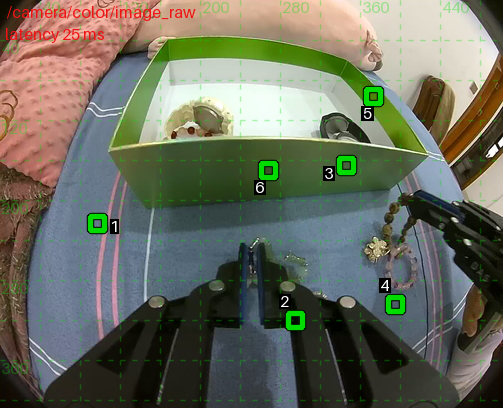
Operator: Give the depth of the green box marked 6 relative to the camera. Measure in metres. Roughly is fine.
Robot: 0.12 metres
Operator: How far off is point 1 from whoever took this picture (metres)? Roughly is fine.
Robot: 0.13 metres
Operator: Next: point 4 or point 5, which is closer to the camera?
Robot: point 4
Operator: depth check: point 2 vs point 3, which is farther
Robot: point 3
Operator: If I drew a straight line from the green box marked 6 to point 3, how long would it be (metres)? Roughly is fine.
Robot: 0.06 metres
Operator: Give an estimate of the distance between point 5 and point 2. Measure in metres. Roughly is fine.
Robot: 0.28 metres
